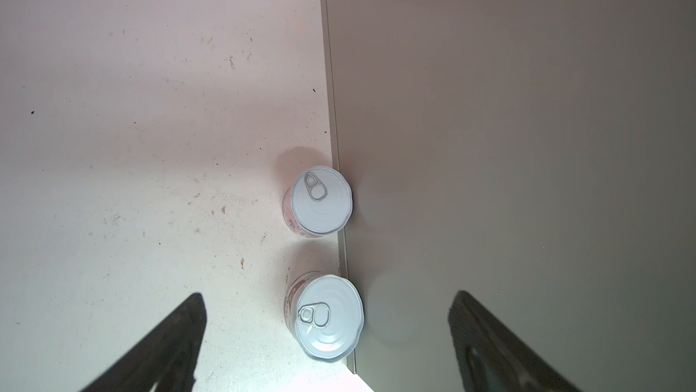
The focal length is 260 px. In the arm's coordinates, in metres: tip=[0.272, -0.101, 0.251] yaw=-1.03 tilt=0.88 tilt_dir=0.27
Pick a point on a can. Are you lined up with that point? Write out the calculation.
Can: pixel (323, 306)
Going straight down, the gripper lands at: (260, 282)
Gap right in the image ~ 0.059 m
Gap up in the image ~ -0.020 m
Image right, in the arm's axes = (cos(yaw), sin(yaw)) = (cos(-1.03), sin(-1.03)) = (0.515, -0.857)
Image up, in the arm's axes = (-sin(yaw), cos(yaw)) = (0.857, 0.515)
Move = gap right * image right + gap up * image up = 0.059 * (0.515, -0.857) + (-0.020) * (0.857, 0.515) = (0.013, -0.061) m
Target = tip + move = (0.272, -0.101) + (0.013, -0.061) = (0.285, -0.162) m
Length of the move = sqrt(0.013**2 + (-0.061)**2) = 0.062 m
Lined up (within 0.02 m)? 0.062 >= 0.02, so no
